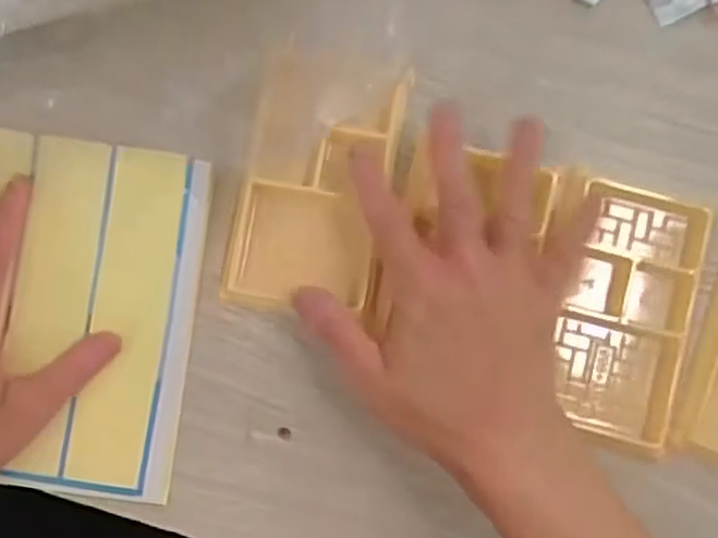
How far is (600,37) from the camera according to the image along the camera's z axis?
0.43 m

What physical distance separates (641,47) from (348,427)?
259 millimetres

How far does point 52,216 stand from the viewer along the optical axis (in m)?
0.39

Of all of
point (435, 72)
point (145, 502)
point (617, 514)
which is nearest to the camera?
point (617, 514)

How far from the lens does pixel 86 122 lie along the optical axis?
364 millimetres

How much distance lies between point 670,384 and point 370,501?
0.537 feet

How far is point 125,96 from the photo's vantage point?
36.5 centimetres

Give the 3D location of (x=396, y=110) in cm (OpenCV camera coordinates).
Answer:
(1.9, -8.2, 41.1)

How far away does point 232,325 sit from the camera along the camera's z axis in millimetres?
399

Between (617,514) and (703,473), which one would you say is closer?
(617,514)

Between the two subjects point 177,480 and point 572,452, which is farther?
point 177,480

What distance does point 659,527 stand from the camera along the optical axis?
0.41 m

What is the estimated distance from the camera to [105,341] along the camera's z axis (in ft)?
1.24

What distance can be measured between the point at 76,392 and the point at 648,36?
0.35m

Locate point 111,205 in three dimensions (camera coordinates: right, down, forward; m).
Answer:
(-0.127, -0.033, 0.398)

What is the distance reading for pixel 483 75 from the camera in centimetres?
43.1

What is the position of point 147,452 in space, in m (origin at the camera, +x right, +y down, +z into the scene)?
(-0.105, 0.091, 0.385)

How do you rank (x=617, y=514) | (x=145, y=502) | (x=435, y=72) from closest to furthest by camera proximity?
1. (x=617, y=514)
2. (x=145, y=502)
3. (x=435, y=72)

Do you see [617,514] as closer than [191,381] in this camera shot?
Yes

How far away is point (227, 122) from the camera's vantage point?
0.39 m

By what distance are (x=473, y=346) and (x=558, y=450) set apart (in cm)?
5.5

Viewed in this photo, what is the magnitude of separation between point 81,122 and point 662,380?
0.32 m

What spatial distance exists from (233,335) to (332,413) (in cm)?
6.4
